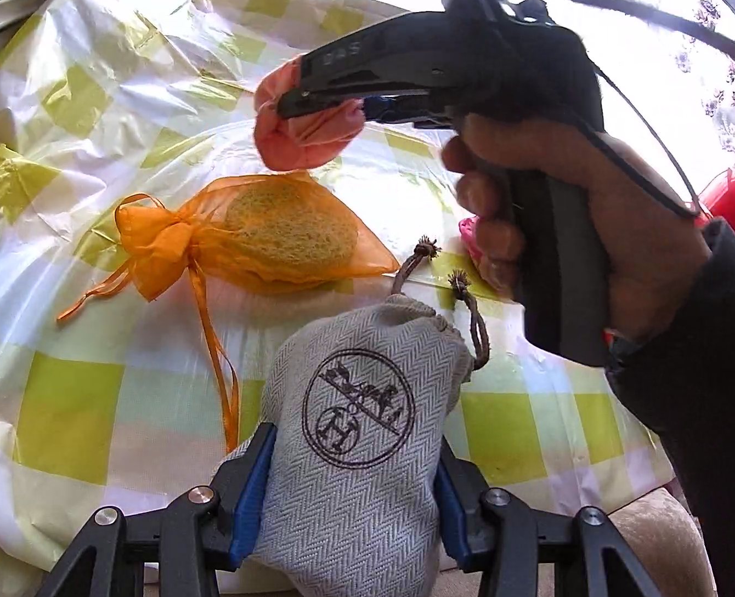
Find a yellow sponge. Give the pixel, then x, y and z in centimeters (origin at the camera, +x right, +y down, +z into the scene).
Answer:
(266,234), at (-5.3, -3.5, 17.2)

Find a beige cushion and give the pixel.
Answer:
(650, 530)

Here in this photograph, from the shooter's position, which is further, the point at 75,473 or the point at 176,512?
the point at 75,473

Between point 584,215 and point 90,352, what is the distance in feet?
0.698

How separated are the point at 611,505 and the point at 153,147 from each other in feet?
1.484

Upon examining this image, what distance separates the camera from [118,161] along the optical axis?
0.638ft

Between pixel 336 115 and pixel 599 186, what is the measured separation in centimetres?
15.2

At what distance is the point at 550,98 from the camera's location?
0.294 feet

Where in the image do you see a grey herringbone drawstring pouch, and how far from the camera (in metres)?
[354,437], 0.088 metres

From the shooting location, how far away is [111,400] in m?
0.111

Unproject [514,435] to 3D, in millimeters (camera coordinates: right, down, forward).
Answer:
(87, 77, 171)

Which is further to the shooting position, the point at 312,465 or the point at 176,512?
the point at 312,465

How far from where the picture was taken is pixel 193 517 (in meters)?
0.057

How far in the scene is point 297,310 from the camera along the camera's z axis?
0.569 ft

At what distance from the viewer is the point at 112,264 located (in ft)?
0.486

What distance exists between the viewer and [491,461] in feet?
0.512

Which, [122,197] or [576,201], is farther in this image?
[122,197]

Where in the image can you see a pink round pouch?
(469, 234)

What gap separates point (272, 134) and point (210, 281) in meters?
0.101

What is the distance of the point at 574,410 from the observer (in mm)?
201

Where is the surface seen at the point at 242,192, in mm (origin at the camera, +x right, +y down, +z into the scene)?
(-69, -61, 175)
